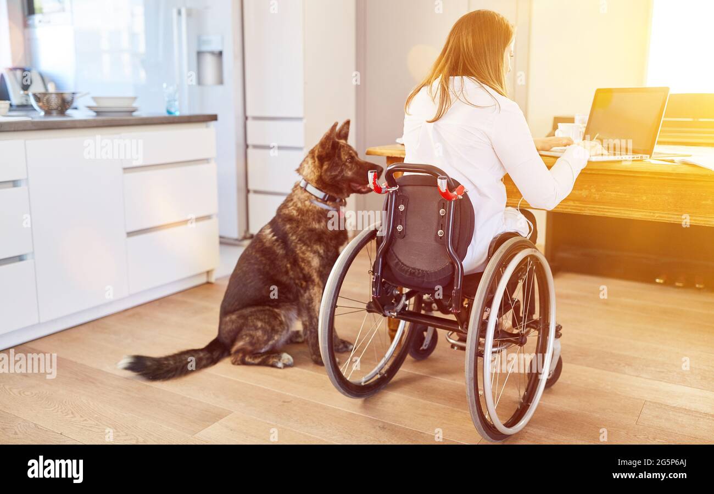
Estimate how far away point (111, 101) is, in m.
3.312
